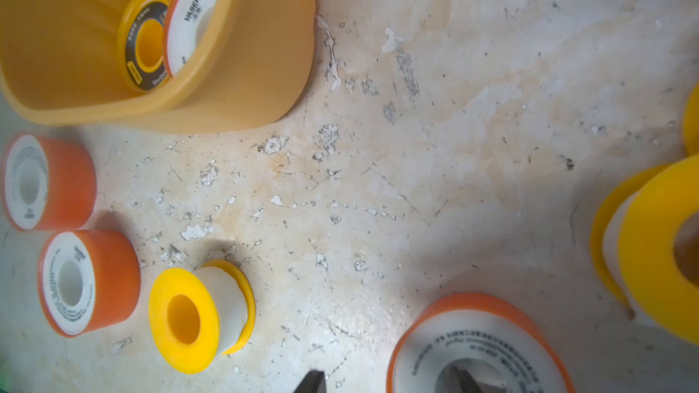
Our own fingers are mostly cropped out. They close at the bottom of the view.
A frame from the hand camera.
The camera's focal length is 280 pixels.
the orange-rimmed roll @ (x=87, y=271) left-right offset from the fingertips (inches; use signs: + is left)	8
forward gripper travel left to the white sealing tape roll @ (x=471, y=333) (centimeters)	1
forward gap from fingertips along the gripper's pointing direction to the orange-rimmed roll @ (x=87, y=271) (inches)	4
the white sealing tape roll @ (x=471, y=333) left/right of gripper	right
